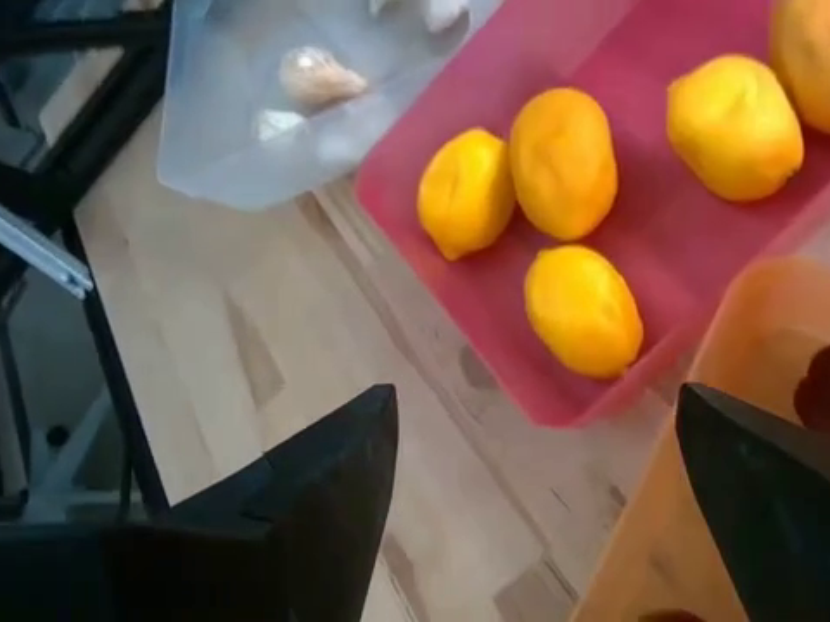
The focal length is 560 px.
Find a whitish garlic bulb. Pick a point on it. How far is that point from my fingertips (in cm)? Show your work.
Where the fingertips would meet: pixel (551, 408), depth ≈ 10.9 cm
Whitish garlic bulb: pixel (319, 80), depth ≈ 40.0 cm
Forward = object depth - fingertip depth = 40.0 - 10.9 = 29.1 cm
Right of the fingertips ≈ -13.8 cm
Down from the fingertips ≈ -18.5 cm
Straight-line distance = √(forward² + right² + down²) = √(29.1² + (-13.8)² + (-18.5)²) = 37.1 cm
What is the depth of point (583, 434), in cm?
28.5
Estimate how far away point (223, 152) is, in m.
0.442
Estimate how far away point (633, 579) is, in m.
0.240
